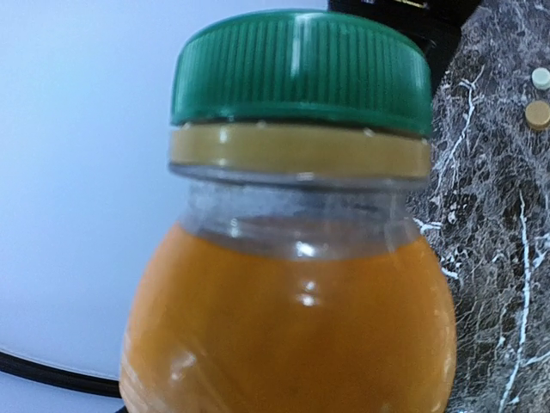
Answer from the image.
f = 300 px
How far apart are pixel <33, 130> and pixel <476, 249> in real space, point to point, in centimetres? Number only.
69.6
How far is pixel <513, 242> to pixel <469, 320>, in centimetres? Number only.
10.3
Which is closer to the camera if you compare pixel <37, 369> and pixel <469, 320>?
pixel <469, 320>
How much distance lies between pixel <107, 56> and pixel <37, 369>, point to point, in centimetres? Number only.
62.8
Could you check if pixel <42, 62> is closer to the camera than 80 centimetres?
yep
